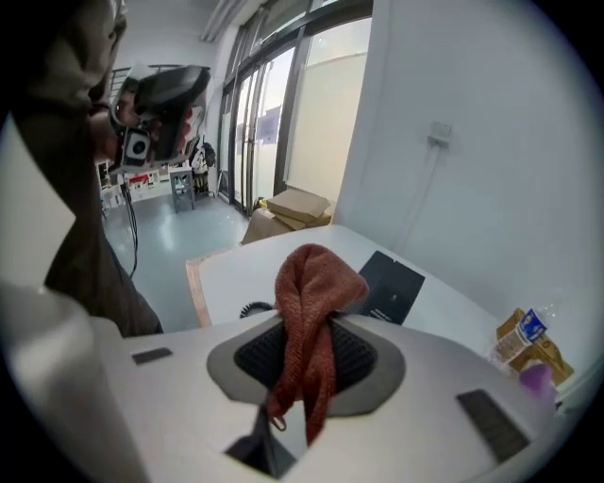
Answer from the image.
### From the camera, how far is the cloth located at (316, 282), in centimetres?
I'd say 10.2 centimetres.

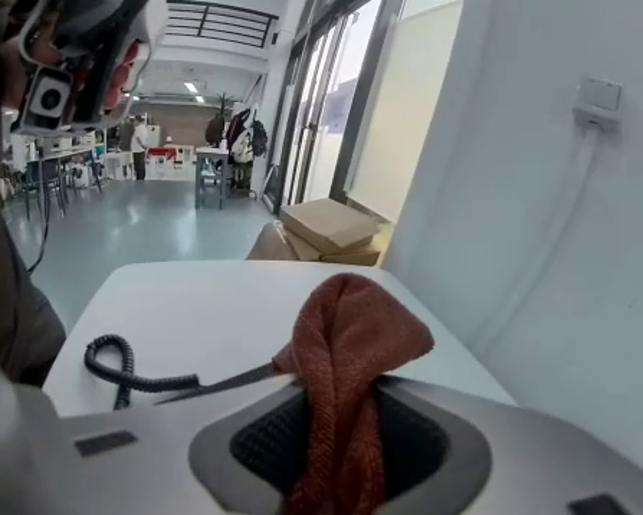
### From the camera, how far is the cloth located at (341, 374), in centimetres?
I'd say 9.3 centimetres.

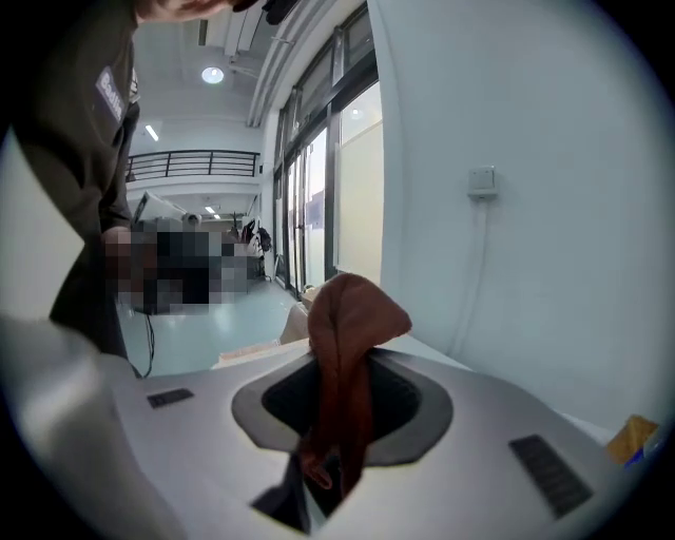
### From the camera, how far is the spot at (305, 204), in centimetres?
I'd say 194.0 centimetres.

